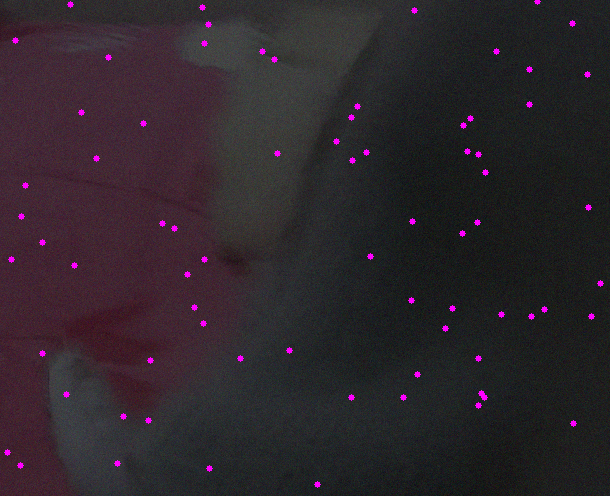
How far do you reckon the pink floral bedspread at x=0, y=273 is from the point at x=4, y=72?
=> 29.2 cm
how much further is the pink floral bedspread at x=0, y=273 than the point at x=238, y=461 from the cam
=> 39.0 cm
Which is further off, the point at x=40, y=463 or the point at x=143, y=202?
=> the point at x=143, y=202
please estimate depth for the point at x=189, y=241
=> 47.1 cm
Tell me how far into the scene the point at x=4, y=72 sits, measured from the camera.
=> 66.7 cm
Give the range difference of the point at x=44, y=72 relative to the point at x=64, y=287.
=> 19.0 cm
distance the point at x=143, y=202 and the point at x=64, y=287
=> 8.7 cm
